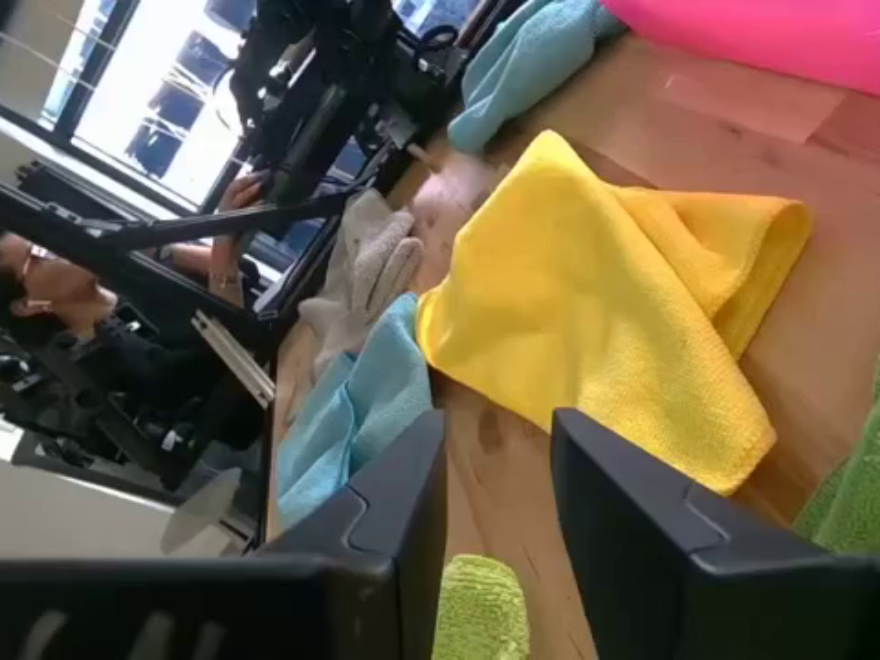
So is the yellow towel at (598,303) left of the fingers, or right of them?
For the yellow towel at (598,303), it's right.
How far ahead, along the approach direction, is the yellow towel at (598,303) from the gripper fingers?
About 17 cm, forward only.
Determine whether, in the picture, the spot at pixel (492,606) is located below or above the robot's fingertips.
In the picture, the spot at pixel (492,606) is below the robot's fingertips.
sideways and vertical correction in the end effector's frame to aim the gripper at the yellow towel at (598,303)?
Move 6 cm to the right and 3 cm down.
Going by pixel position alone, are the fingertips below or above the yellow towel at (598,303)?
In the photo, the fingertips are below the yellow towel at (598,303).
